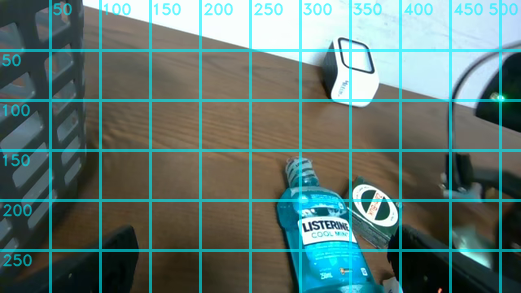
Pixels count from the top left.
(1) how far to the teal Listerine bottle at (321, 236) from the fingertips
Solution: roughly 15.9 cm
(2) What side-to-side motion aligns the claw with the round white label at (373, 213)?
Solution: right: 12.3 cm
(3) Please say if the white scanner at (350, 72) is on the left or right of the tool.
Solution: right
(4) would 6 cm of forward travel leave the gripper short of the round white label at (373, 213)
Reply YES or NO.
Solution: YES
